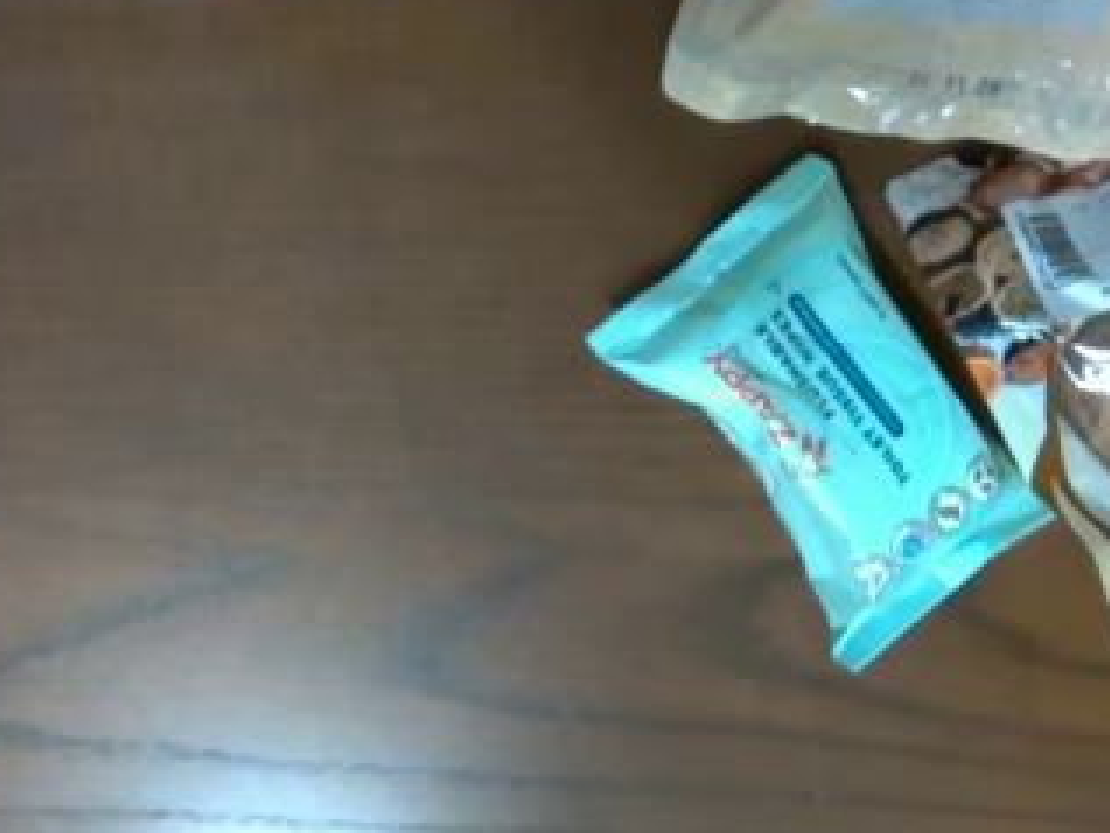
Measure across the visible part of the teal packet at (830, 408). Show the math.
Physical span ≈ 12.4 cm
Opposite edges: (702, 245), (966, 580)
Span in the image = √((966 − 702)² + (580 − 245)²) = 427 px
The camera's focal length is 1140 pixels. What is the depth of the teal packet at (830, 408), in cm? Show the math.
Depth = focal length × physical span / span in the image = 1140 × 12.4 / 427 = 33.1 cm
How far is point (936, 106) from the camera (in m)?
0.320
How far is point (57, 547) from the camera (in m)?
0.338
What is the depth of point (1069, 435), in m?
0.321
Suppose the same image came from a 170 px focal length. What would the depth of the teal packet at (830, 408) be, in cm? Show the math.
Depth = focal length × physical span / span in the image = 170 × 12.4 / 427 = 4.9 cm
